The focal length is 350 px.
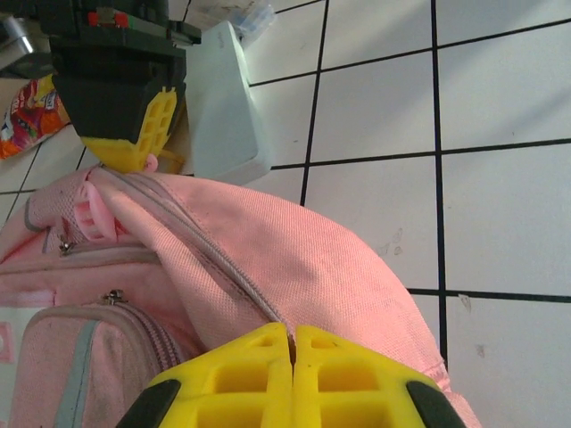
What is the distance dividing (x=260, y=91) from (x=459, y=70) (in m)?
0.176

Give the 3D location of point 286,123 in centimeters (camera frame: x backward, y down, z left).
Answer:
(-31.8, -8.3, -0.3)

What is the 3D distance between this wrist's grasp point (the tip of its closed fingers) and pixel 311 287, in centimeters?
3.1

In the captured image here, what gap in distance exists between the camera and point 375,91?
29.3 centimetres

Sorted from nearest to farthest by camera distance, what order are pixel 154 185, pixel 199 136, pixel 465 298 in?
1. pixel 154 185
2. pixel 465 298
3. pixel 199 136

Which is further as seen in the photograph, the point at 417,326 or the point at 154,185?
the point at 154,185

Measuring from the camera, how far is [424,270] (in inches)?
8.83

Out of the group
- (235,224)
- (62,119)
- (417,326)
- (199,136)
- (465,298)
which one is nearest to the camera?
(417,326)

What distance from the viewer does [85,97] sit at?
0.198 metres

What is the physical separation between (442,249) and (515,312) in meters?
0.052

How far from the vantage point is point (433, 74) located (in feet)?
0.909

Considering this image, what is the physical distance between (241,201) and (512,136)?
19.4 centimetres

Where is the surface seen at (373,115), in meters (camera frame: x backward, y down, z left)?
(-0.285, -0.081, -0.072)

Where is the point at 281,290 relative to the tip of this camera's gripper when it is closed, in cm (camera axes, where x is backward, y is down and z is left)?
(-3.1, -0.8, 0.2)

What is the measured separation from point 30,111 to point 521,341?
569 mm

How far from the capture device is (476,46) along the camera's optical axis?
0.271 metres

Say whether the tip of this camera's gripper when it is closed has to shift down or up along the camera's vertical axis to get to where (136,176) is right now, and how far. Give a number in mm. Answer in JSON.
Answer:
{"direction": "up", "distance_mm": 56}

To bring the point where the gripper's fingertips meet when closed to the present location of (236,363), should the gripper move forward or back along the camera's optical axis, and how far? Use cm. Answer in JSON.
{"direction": "back", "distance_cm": 2.2}

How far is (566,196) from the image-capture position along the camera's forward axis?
0.683 ft

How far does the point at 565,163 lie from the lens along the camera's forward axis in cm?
21.5

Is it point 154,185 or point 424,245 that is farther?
point 424,245

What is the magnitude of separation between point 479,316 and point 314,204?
13.3cm

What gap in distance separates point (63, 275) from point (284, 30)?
310 millimetres

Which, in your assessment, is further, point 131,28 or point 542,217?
point 542,217

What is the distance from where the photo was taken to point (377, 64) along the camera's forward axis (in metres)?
0.303

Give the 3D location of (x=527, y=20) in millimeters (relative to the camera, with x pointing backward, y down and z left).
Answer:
(-263, -147, -183)

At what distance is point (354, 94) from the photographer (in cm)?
30.1
